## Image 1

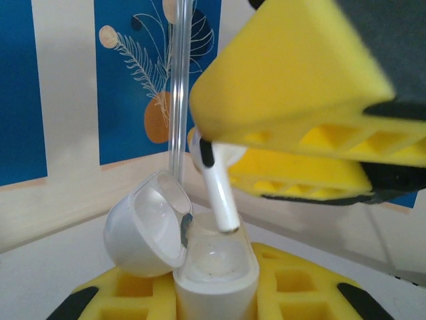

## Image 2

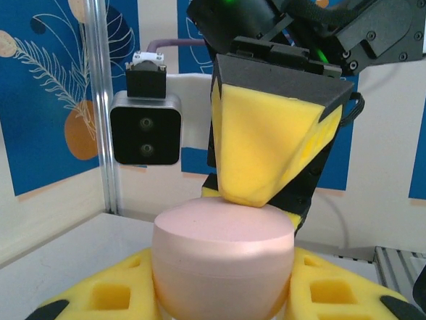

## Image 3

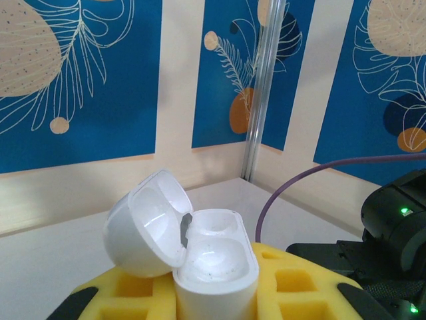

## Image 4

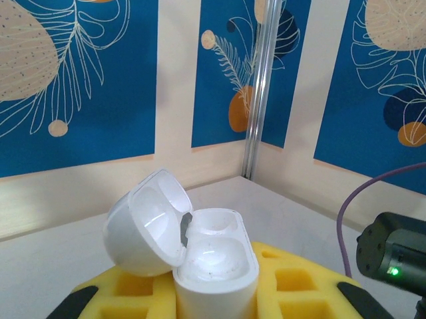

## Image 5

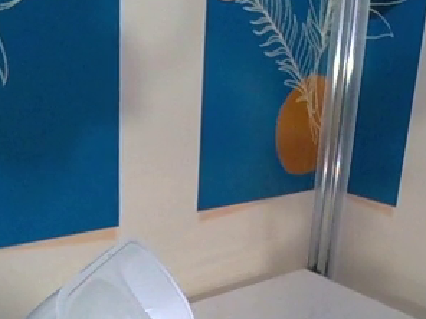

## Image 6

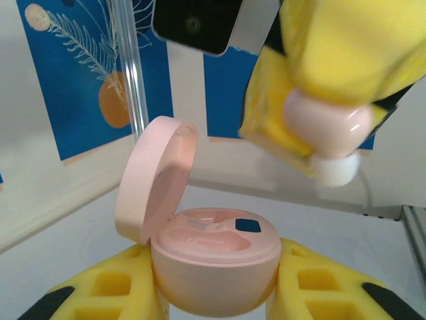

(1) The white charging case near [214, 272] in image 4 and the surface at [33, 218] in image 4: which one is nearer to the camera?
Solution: Closer: the white charging case near [214, 272] in image 4
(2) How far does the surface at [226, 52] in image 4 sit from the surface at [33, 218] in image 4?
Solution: Estimated: 65.7 centimetres.
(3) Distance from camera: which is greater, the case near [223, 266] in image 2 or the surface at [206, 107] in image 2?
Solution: The surface at [206, 107] in image 2 is deeper.
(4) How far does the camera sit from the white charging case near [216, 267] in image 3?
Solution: I'd estimate 6.2 centimetres.
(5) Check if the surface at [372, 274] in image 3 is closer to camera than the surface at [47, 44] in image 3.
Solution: Yes.
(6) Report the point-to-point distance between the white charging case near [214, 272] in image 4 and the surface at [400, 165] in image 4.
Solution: Straight line: 74.8 centimetres.
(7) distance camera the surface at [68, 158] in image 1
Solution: About 59.2 centimetres.
